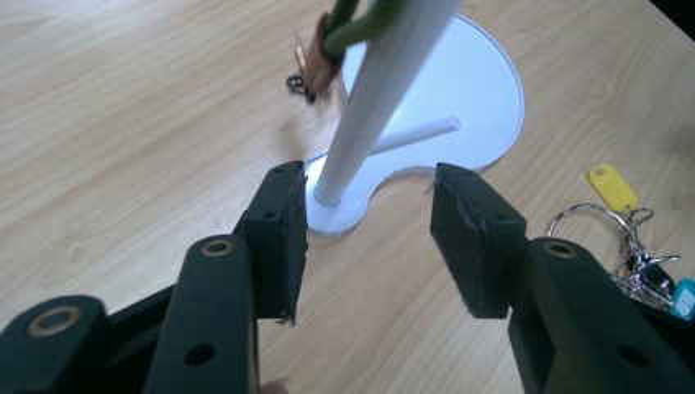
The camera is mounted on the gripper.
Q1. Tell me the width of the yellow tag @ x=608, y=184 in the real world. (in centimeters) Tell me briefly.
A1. The yellow tag @ x=608, y=184 is roughly 2.3 centimeters across.

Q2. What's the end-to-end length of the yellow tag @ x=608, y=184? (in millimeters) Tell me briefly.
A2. The true length of the yellow tag @ x=608, y=184, not its pixel size, is 47 millimeters.

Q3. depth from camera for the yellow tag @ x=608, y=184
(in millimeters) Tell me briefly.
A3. The yellow tag @ x=608, y=184 is at a depth of 318 millimeters.

